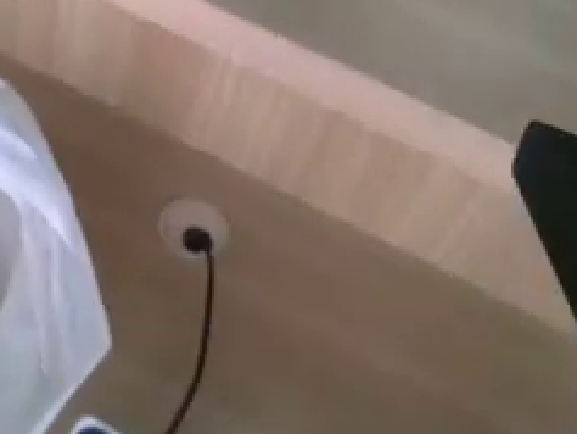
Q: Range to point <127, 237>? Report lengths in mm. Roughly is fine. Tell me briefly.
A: Depth: 644 mm.
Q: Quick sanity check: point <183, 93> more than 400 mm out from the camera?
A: Yes
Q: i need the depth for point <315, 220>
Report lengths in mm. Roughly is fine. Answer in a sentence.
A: It's roughly 723 mm from the lens.
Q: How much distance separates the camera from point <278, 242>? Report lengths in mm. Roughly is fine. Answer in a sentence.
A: It's about 704 mm away.
